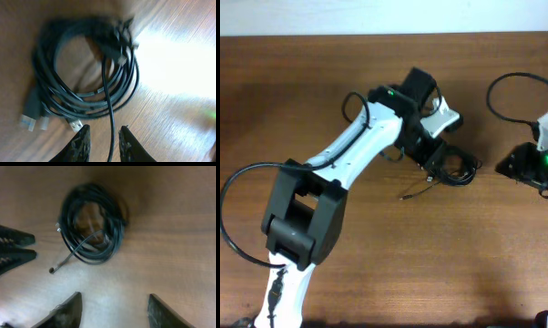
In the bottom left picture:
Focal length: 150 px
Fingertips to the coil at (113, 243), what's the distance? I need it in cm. The coil at (113, 243) is 10.8 centimetres away.
